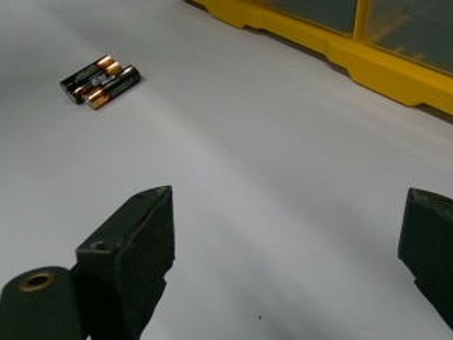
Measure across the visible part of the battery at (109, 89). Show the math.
Actual size ≈ 4.8 cm
Opposite edges: (89, 103), (137, 71)
Size in the image = √((137 - 89)² + (103 - 71)²) = 58 px
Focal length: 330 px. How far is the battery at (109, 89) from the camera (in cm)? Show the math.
Depth = focal length · actual size / size in the image = 330 · 4.8 / 58 = 27.3 cm
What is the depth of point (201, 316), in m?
0.150
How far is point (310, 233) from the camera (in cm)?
17.3
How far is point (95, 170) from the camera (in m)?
0.220
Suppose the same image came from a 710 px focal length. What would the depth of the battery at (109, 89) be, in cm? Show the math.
Depth = focal length · actual size / size in the image = 710 · 4.8 / 58 = 58.8 cm
